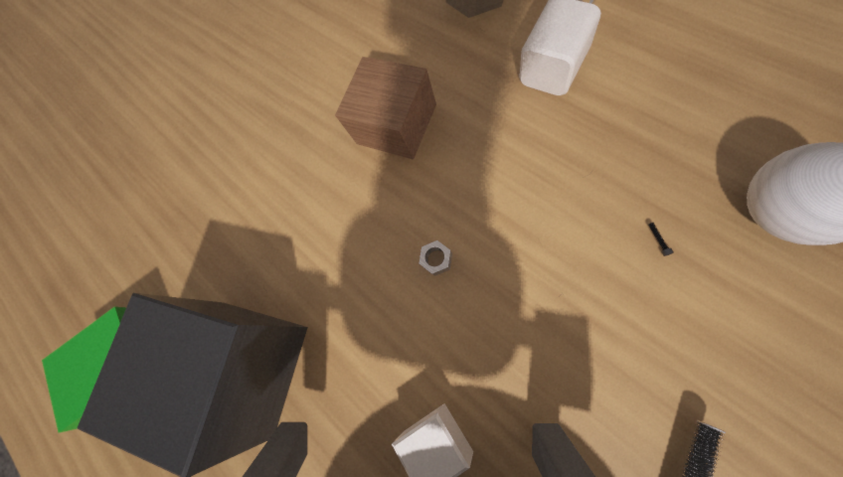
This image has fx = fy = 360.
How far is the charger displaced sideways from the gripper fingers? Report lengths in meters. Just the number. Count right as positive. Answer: +0.071
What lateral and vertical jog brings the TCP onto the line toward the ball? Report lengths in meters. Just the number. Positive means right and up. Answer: (+0.149, +0.109)
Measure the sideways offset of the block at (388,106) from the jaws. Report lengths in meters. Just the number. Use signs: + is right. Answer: -0.017
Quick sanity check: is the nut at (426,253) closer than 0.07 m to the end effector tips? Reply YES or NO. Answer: NO.
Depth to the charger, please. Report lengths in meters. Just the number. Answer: 0.182
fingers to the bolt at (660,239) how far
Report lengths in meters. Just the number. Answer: 0.149
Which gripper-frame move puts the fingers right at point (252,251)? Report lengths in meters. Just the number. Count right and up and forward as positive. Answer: (-0.107, +0.080, +0.067)
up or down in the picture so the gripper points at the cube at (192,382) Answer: up
